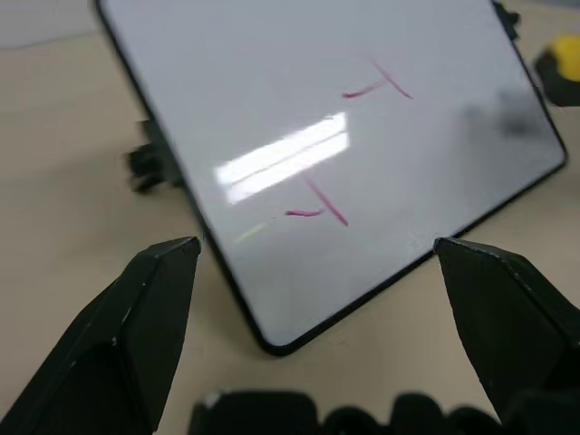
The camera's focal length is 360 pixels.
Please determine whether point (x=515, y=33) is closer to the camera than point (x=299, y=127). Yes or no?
No
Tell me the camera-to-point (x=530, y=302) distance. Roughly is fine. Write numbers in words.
Seven centimetres
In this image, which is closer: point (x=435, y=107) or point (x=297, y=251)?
Point (x=297, y=251)
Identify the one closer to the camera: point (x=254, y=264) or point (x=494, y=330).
Point (x=494, y=330)
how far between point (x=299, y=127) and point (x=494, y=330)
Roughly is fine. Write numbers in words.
Sixteen centimetres
